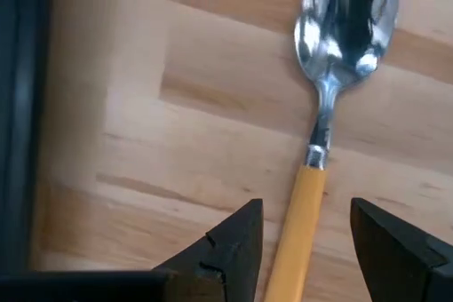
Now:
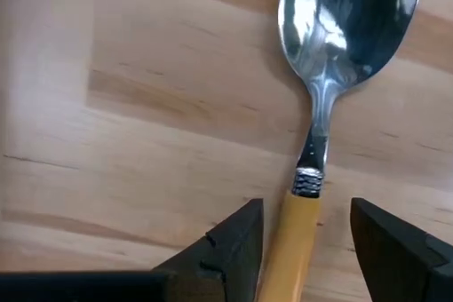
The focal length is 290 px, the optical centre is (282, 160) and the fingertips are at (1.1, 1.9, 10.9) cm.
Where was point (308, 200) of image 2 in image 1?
[316, 171]
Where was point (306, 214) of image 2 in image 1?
[316, 182]
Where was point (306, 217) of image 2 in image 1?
[314, 185]
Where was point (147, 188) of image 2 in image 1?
[198, 160]
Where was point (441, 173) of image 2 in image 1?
[426, 156]
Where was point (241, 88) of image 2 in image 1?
[267, 87]
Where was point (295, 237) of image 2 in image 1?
[305, 205]
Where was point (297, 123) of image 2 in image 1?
[308, 113]
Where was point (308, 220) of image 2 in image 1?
[316, 189]
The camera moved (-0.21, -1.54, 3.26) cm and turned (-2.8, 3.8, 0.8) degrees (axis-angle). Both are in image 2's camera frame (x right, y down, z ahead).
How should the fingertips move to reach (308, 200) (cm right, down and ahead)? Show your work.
In image 1: (316, 171)
Lens distortion: small
With the camera's turn undone = (316, 171) rotated by (2.8, -3.8, -0.8) degrees = (297, 156)
Parallax in y = 156 − 200 = -44 px
Pixels from centre = 156 − 160 = -4 px
Depth = (focal length × move down − pixels from centre × move ahead) ÷ parallax = (290 × (-1.54) − (-4) × 3.26) ÷ (-44) = (-446.6 − (-13.04)) ÷ (-44) = -433.56 ÷ (-44) = 9.9 cm
Right of the camera = (x − centre x) × depth ÷ focal length = (308 − 282) × 9.9 ÷ 290 = 0.9 cm
Down from the camera = (y − centre y) × depth ÷ focal length = (200 − 160) × 9.9 ÷ 290 = 1.4 cm
From the fingertips = (right, down, depth) − fingertips = (0.9, 1.4, 9.9) − (1.1, 1.9, 10.9) = (-0.2, -0.5, -1.0) cm
Between the fingers? yes
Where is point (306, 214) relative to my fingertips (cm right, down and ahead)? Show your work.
In image 1: (316, 182)
Lens distortion: small
With the camera's turn undone = (316, 182) rotated by (2.8, -3.8, -0.8) degrees = (297, 167)
Parallax in y = 167 − 214 = -47 px
Pixels from centre = 167 − 160 = 7 px
Depth = (focal length × move down − pixels from centre × move ahead) ÷ parallax = (290 × (-1.54) − 7 × 3.26) ÷ (-47) = (-446.6 − 22.82) ÷ (-47) = -469.42 ÷ (-47) = 10.0 cm
Right of the camera = (x − centre x) × depth ÷ focal length = (306 − 282) × 10.0 ÷ 290 = 0.8 cm
Down from the camera = (y − centre y) × depth ÷ focal length = (214 − 160) × 10.0 ÷ 290 = 1.9 cm
From the fingertips = (right, down, depth) − fingertips = (0.8, 1.9, 10.0) − (1.1, 1.9, 10.9) = (-0.3, 0.0, -0.9) cm
Between the fingers? yes
